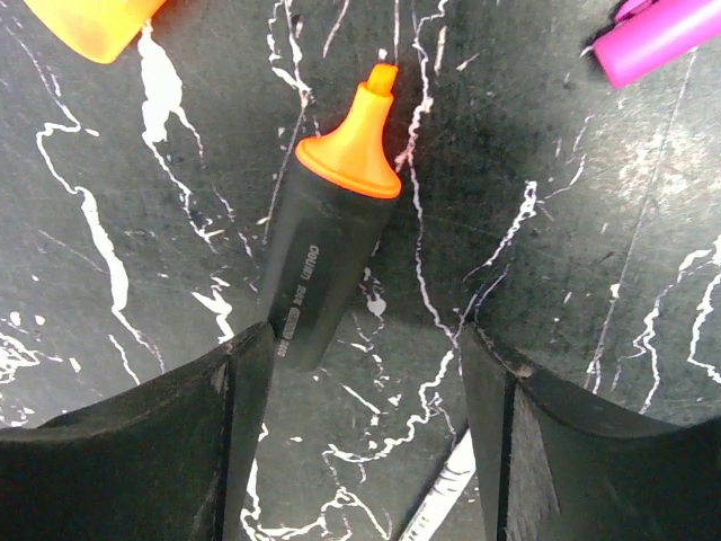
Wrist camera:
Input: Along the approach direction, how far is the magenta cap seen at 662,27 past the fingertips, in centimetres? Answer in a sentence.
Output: Along where the gripper points, the separation between its tips and the magenta cap seen at 662,27 is 1.1 centimetres.
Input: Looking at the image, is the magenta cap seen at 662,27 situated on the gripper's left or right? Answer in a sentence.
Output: Relative to my fingers, the magenta cap seen at 662,27 is on my right.
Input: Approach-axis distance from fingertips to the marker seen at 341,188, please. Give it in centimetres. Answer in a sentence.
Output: For the fingertips to be even with the marker seen at 341,188, the arm must advance 0.6 centimetres.
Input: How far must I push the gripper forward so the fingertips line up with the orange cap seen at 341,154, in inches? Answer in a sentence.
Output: The forward distance from the fingertips along the tool axis to the orange cap seen at 341,154 is 0.4 inches.
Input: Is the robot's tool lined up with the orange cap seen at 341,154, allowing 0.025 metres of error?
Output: no
